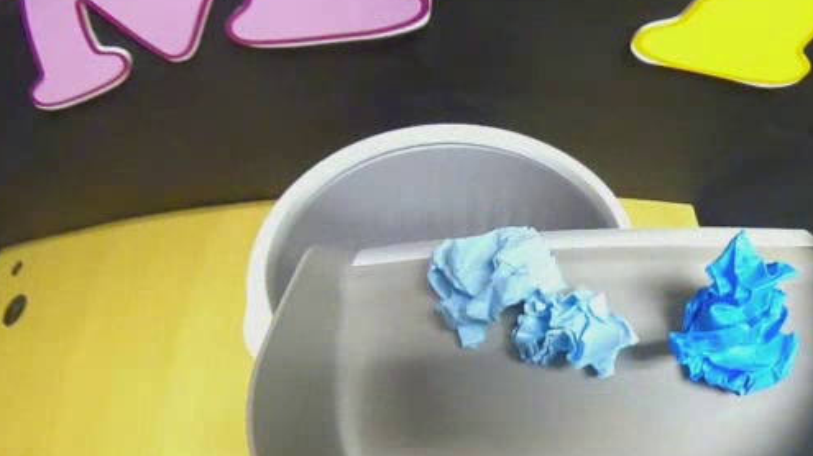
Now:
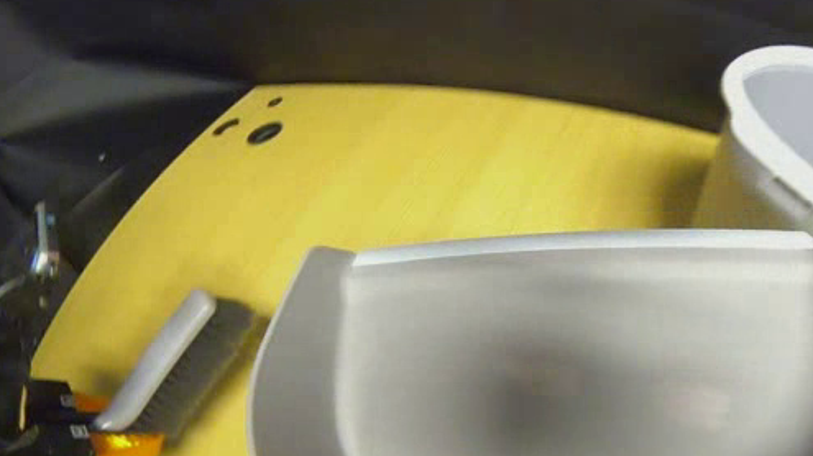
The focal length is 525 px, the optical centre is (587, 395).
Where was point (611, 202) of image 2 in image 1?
hidden
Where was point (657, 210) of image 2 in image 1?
hidden
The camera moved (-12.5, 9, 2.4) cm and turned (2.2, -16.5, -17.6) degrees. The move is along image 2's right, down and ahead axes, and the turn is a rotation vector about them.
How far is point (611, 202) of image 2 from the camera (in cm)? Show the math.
Same point in image 1: hidden, so can't triangulate
Estimated depth ≈ 53.5 cm
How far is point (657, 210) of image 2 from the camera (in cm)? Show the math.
Same point in image 1: hidden, so can't triangulate
Estimated depth ≈ 53.3 cm
